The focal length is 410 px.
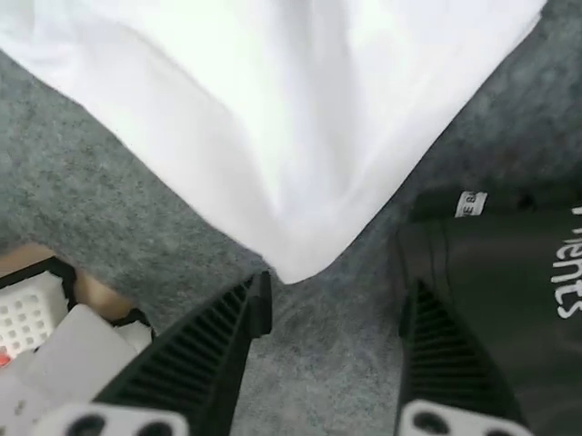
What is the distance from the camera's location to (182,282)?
0.719 feet

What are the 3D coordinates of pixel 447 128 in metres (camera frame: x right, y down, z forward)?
(0.061, -0.037, 0.169)

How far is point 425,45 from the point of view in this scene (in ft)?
0.510

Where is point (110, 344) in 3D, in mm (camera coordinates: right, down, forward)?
(-95, 63, 206)

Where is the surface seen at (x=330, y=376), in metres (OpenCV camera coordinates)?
(0.018, 0.095, 0.245)

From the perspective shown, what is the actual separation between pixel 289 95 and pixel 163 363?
0.117m

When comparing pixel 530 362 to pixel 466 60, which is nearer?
pixel 466 60

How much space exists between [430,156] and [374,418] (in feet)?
0.576

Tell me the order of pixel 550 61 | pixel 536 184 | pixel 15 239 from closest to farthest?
pixel 550 61 → pixel 536 184 → pixel 15 239

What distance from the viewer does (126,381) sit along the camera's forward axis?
0.277 ft

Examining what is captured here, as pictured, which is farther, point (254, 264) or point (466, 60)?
point (254, 264)

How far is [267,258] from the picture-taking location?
0.208 m

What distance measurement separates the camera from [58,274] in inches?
8.90

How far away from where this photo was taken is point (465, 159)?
175 millimetres

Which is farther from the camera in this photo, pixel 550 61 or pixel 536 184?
pixel 536 184

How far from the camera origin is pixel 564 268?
7.13 inches

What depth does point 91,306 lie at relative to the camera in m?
0.241

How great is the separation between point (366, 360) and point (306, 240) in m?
0.088

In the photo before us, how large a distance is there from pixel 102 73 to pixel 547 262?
0.206 meters

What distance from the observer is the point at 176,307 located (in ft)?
0.744

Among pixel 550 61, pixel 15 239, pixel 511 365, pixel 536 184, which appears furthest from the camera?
pixel 15 239

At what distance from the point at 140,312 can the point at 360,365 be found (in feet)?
0.427

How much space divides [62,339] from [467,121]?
0.679 feet
